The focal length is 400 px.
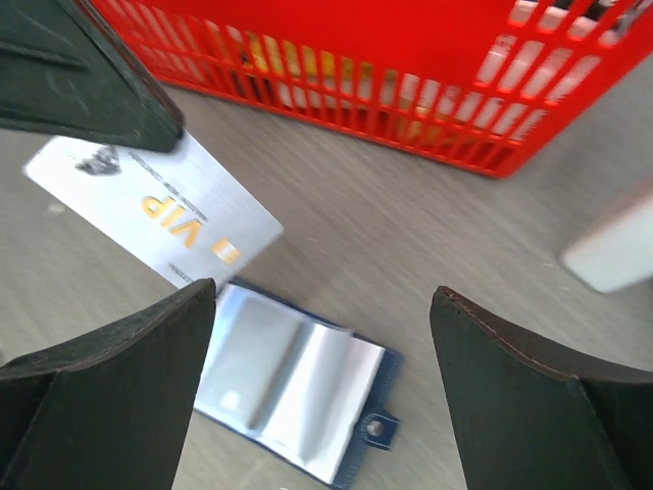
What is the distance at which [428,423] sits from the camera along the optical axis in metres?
0.291

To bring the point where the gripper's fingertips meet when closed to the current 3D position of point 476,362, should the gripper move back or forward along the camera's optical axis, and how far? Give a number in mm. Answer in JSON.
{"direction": "back", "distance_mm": 46}

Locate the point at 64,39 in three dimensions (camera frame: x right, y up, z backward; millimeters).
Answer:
(-80, 63, -120)

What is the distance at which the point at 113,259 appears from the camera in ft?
1.111

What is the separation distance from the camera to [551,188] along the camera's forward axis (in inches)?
14.10

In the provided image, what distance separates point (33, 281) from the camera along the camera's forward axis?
1.090 ft

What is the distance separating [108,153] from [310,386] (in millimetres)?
207

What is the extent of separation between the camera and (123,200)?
0.501 feet

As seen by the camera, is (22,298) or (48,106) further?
(22,298)

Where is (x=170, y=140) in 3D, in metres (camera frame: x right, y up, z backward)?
(-0.056, 0.037, -0.142)

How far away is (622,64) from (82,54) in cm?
24.5

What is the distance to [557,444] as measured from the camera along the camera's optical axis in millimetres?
68

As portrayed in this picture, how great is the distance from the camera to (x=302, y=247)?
341mm

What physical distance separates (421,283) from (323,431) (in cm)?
13.7

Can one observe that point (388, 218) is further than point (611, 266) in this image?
Yes

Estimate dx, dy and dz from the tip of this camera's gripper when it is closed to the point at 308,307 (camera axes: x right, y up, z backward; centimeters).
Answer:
(-1.3, -3.3, -17.3)

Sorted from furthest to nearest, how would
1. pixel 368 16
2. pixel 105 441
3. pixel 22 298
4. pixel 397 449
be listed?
pixel 22 298
pixel 397 449
pixel 368 16
pixel 105 441

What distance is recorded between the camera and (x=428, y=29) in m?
0.225

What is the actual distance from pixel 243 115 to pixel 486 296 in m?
0.278

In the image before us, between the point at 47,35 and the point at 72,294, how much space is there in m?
0.266

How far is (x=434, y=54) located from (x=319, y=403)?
0.239 metres

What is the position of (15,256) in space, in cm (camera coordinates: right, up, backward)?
(-26.9, -1.0, -34.0)

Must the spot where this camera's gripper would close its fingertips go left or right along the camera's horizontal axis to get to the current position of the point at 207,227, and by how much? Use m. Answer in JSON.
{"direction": "left", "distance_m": 0.048}

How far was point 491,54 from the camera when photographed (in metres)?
0.234

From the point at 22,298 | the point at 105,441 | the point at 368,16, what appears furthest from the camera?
the point at 22,298

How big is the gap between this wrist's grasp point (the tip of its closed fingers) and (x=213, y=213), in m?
0.057
